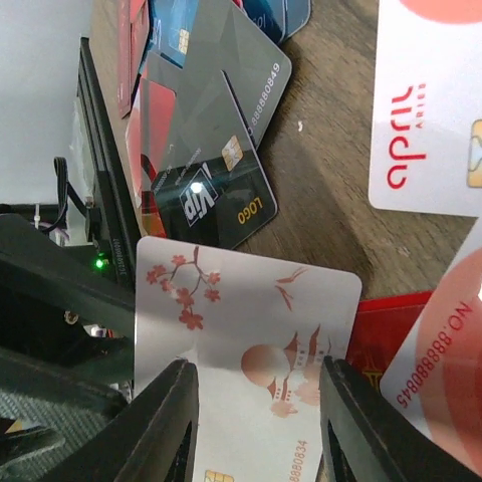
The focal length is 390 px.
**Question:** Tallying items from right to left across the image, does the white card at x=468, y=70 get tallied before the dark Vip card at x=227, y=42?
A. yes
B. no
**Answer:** A.

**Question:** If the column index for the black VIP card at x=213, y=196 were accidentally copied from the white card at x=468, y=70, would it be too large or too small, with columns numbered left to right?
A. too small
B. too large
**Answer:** B.

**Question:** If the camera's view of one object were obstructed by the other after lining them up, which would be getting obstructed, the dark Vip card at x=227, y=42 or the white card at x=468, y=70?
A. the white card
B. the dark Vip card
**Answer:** B.

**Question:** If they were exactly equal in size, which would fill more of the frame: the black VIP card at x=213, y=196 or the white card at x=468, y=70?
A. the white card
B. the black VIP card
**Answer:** A.

